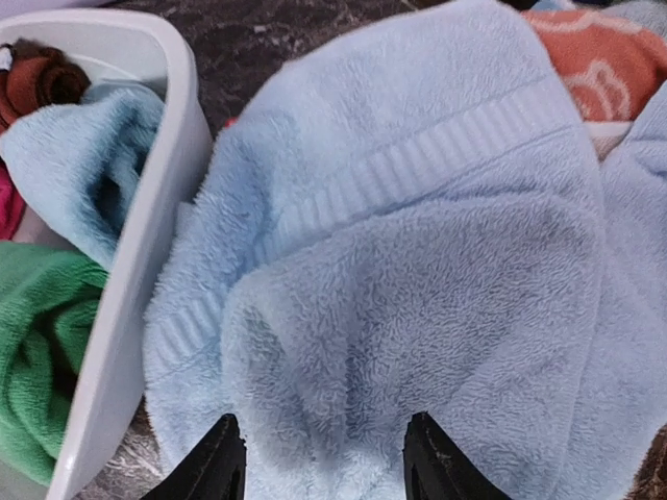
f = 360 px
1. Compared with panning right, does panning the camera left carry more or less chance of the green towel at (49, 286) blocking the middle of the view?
more
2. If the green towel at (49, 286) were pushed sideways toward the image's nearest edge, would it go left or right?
left
